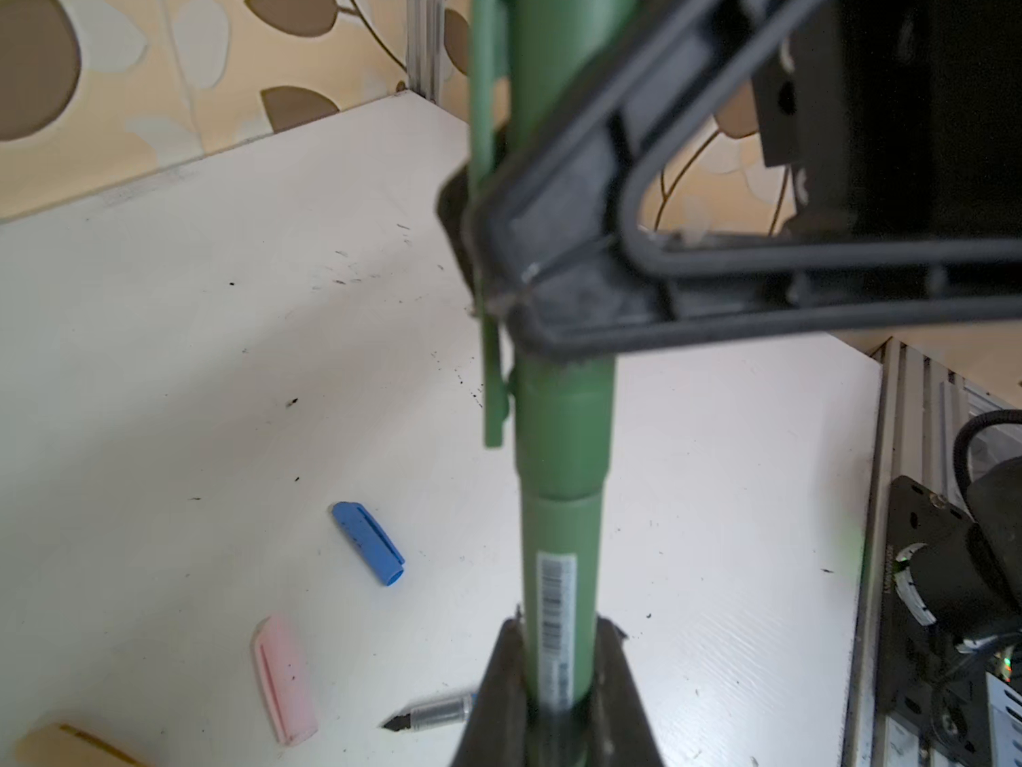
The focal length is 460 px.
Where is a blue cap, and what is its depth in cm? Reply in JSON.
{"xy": [353, 518], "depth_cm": 28.3}
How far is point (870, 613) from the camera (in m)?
0.335
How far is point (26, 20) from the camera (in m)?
0.344
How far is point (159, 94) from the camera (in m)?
0.432
